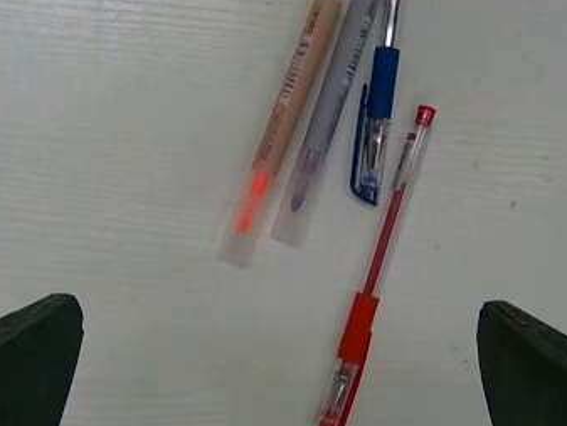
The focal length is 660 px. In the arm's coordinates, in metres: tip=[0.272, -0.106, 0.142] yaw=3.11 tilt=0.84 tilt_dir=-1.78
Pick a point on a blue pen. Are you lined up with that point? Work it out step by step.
Blue pen: at (376, 106)
Where the gripper would land if lowered vertically: (229, 257)
Offset right in the image ≈ 0.059 m
Offset up in the image ≈ 0.062 m
Image right, in the arm's axes = (cos(yaw), sin(yaw)) = (cos(3.11), sin(3.11)) = (-1.000, 0.032)
Image up, in the arm's axes = (-sin(yaw), cos(yaw)) = (-0.032, -1.000)
Move = offset right × image right + offset up × image up = 0.059 × (-1.000, 0.032) + 0.062 × (-0.032, -1.000) = (-0.061, -0.060) m
New position = tip + move = (0.272, -0.106) + (-0.061, -0.060) = (0.211, -0.166) m
Distance to move = √((-0.061)² + (-0.060)²) = 0.086 m
Lined up (within 0.02 m)? 0.086 ≥ 0.02, so no
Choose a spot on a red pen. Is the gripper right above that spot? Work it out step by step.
Red pen: at (352, 351)
Where the gripper would land if lowered vertically: (229, 257)
Offset right in the image ≈ 0.051 m
Offset up in the image ≈ -0.039 m
Image right, in the arm's axes = (cos(yaw), sin(yaw)) = (cos(3.11), sin(3.11)) = (-1.000, 0.032)
Image up, in the arm's axes = (-sin(yaw), cos(yaw)) = (-0.032, -1.000)
Move = offset right × image right + offset up × image up = 0.051 × (-1.000, 0.032) + (-0.039) × (-0.032, -1.000) = (-0.050, 0.041) m
New position = tip + move = (0.272, -0.106) + (-0.050, 0.041) = (0.222, -0.065) m
Distance to move = √((-0.050)² + 0.041²) = 0.065 m
Lined up (within 0.02 m)? 0.065 ≥ 0.02, so no
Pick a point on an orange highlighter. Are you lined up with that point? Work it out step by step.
Orange highlighter: at (318, 27)
Where the gripper would land if lowered vertically: (229, 257)
Offset right in the image ≈ 0.035 m
Offset up in the image ≈ 0.093 m
Image right, in the arm's axes = (cos(yaw), sin(yaw)) = (cos(3.11), sin(3.11)) = (-1.000, 0.032)
Image up, in the arm's axes = (-sin(yaw), cos(yaw)) = (-0.032, -1.000)
Move = offset right × image right + offset up × image up = 0.035 × (-1.000, 0.032) + 0.093 × (-0.032, -1.000) = (-0.038, -0.092) m
New position = tip + move = (0.272, -0.106) + (-0.038, -0.092) = (0.234, -0.198) m
Distance to move = √((-0.038)² + (-0.092)²) = 0.100 m
Lined up (within 0.02 m)? 0.100 ≥ 0.02, so no
